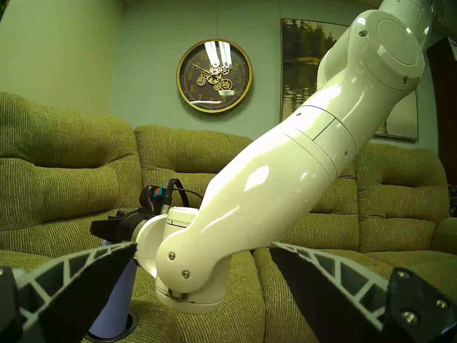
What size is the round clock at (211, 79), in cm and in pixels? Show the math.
Physical span ≈ 58.7 cm
Opposite edges: (190, 105), (238, 46)
Span in pixels = √((238 − 190)² + (105 − 46)²) = 76 px
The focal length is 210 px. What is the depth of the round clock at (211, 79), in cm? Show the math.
Depth = focal length × physical span / span in pixels = 210 × 58.7 / 76 = 162.2 cm
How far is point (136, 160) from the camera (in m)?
1.050
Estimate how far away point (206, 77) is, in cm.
163.0
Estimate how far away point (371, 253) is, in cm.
101.7
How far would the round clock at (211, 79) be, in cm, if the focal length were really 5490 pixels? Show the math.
Depth = focal length × physical span / span in pixels = 5490 × 58.7 / 76 = 4240.3 cm
